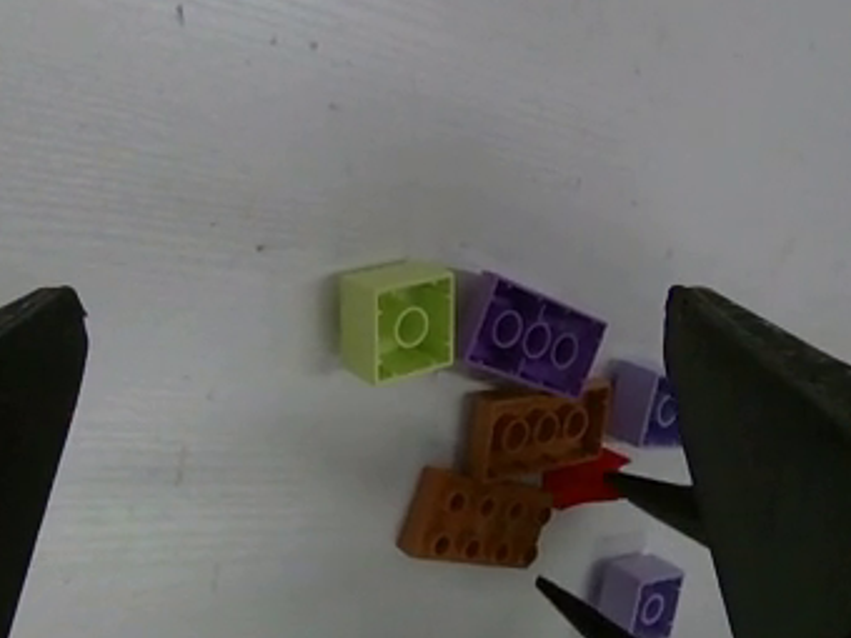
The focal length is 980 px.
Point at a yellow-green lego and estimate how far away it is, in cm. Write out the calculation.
Location: (394, 324)
Edges: (340, 323), (455, 318)
Apparent span = √((455 − 340)² + (323 − 318)²) = 115 px
True span ≈ 3.7 cm
Depth = focal length × true span ÷ apparent span = 980 × 3.7 ÷ 115 = 31.5 cm
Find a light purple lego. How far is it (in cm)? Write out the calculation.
Location: (644, 399)
Edges: (644, 366), (644, 446)
Apparent span = 446 − 366 = 80 px
True span ≈ 3.2 cm
Depth = focal length × true span ÷ apparent span = 980 × 3.2 ÷ 80 = 39.2 cm
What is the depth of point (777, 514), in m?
0.104
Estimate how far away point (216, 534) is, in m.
0.304
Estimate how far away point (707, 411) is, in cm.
12.9
